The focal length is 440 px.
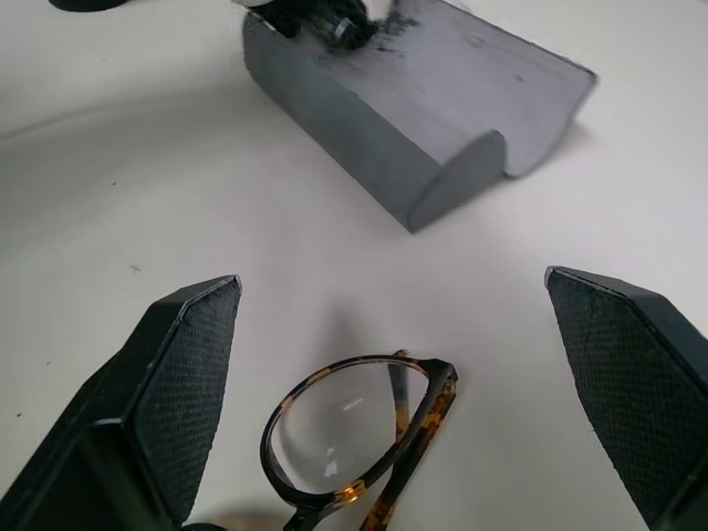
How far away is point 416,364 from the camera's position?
0.14 meters

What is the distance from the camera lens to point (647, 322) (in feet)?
0.22

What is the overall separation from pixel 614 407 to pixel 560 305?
26mm

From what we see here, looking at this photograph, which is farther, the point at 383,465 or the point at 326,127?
the point at 326,127

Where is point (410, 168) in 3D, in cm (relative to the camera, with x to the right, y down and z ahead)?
(2.6, -4.1, 18.3)

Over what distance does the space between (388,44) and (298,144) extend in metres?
0.09

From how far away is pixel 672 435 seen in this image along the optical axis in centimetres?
6.3

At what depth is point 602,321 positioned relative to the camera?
0.261ft

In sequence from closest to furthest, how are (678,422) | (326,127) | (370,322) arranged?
(678,422) < (370,322) < (326,127)

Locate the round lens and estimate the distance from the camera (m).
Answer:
(349, 444), 0.131 m

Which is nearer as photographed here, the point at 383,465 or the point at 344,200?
the point at 383,465

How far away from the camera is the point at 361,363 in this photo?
14.5cm

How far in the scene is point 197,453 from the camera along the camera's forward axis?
0.245 ft

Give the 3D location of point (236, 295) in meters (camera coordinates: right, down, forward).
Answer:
(-0.026, 0.007, 0.103)

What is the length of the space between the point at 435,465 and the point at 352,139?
0.14m

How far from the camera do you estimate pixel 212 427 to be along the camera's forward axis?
3.27 inches

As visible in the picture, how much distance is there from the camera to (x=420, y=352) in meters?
0.15
